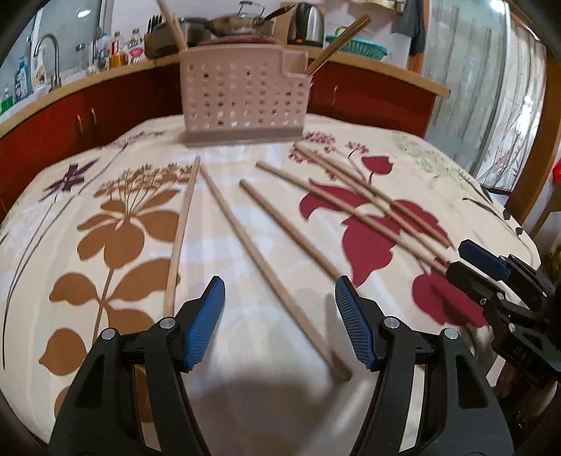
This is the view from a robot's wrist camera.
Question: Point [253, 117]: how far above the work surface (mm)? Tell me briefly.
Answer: Its height is 40 millimeters.

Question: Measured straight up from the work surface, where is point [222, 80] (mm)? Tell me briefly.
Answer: It's 97 millimeters up.

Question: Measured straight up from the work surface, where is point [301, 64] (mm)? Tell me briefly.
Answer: Its height is 122 millimeters.

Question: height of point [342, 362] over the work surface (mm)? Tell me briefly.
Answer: It's 0 millimeters up.

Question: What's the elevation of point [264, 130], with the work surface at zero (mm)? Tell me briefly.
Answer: It's 20 millimeters up.

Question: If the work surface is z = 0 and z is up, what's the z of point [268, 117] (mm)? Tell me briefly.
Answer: Its height is 40 millimeters.

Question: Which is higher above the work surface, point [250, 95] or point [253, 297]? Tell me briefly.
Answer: It's point [250, 95].

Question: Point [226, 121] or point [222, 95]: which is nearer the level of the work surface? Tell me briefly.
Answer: Point [226, 121] is lower.

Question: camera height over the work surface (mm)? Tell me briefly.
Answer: The camera is at 120 millimeters.

